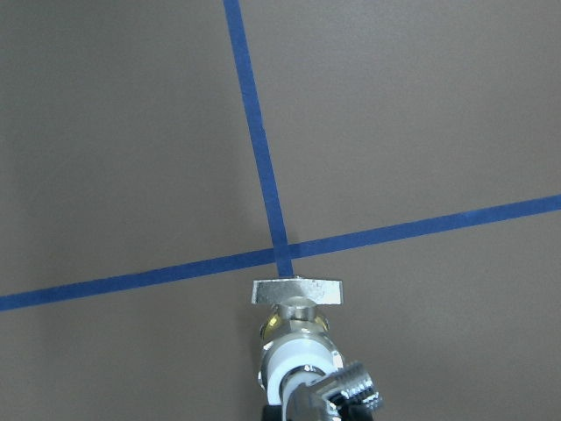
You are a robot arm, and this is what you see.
viewer distance to the PPR valve @ (x=301, y=361) (inches) = 7.4
the chrome pipe @ (x=344, y=396) observed depth (inches) = 5.9
camera-to-point (x=140, y=328) distance (inches) = 10.8
closer: point (x=342, y=403) or point (x=166, y=39) = point (x=342, y=403)
